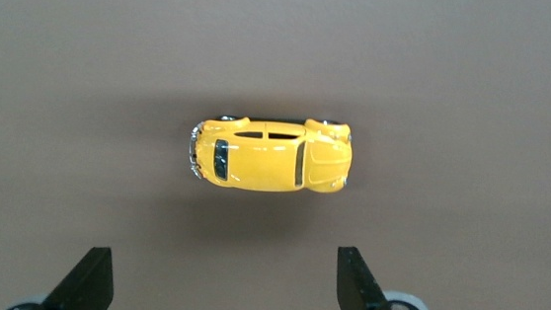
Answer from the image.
For the TCP to aim directly at the yellow beetle car, the required in-plane correction is 0.2 in to the right and 1.1 in up.
In the gripper's forward direction, the gap from the tips to the yellow beetle car measures 3.1 in.
